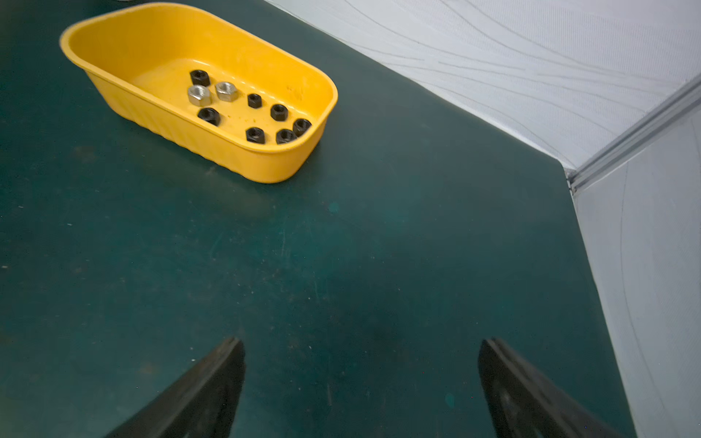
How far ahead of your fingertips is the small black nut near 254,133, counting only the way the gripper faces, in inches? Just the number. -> 10.5
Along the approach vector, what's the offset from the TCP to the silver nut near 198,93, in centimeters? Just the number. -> 30.1
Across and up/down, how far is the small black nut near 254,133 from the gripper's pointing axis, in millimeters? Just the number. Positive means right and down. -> [-133, -35]
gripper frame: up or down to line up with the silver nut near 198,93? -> up
